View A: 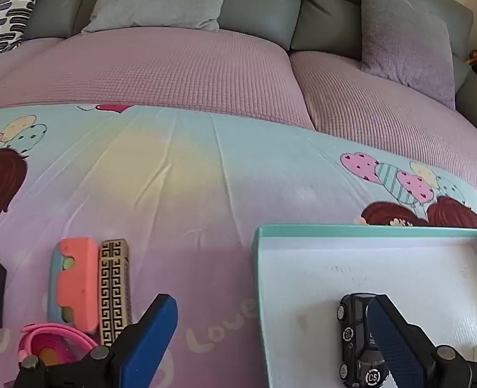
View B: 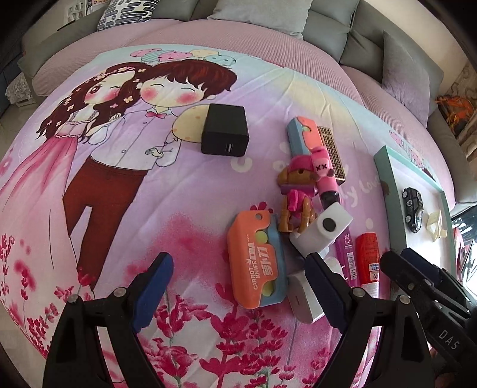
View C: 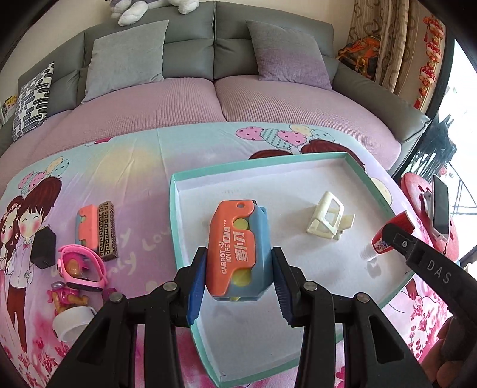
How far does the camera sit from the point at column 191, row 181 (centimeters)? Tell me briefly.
Around 22.8 cm.
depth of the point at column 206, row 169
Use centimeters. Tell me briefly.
Roughly 22.3 cm.
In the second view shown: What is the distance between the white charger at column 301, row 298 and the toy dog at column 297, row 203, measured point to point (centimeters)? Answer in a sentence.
My estimate is 6.9 cm.
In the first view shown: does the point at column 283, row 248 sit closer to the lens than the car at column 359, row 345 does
Nope
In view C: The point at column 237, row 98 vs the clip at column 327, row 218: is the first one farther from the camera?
Yep
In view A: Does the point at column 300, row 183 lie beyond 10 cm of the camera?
Yep
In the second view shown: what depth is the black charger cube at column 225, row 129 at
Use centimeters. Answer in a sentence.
The camera is 15.0 cm from the black charger cube at column 225, row 129.
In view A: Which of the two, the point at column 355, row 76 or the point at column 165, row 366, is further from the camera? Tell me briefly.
The point at column 355, row 76, by depth.
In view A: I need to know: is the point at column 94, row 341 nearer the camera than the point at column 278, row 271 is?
Yep
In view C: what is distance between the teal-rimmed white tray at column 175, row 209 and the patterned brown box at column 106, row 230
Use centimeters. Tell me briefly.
Close to 9.5 cm.
